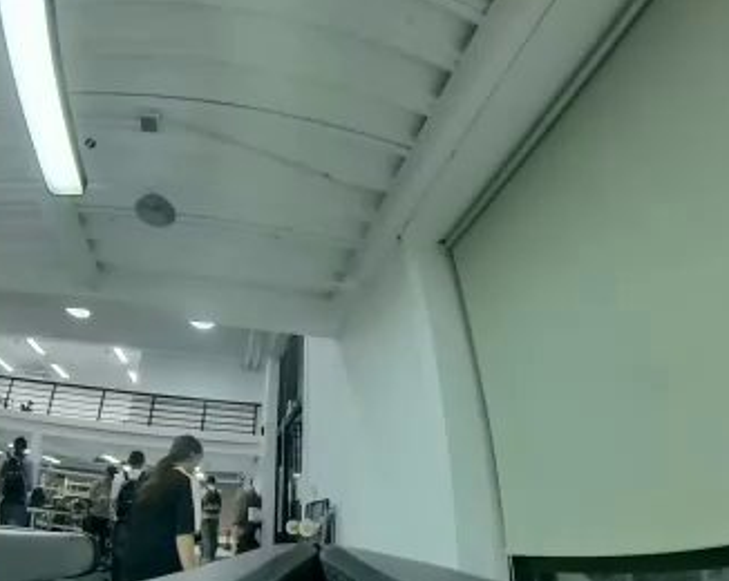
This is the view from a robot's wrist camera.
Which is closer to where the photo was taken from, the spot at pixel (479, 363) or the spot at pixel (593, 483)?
It's the spot at pixel (593, 483).
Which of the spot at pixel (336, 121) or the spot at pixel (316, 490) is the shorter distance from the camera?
It's the spot at pixel (336, 121).
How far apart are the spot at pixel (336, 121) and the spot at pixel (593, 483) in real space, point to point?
Close to 1.61 meters.
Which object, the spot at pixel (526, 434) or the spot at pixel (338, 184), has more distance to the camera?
The spot at pixel (338, 184) is further away.
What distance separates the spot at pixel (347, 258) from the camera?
I'd say 2.15 meters.
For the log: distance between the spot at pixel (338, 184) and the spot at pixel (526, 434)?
They're about 1.39 meters apart.
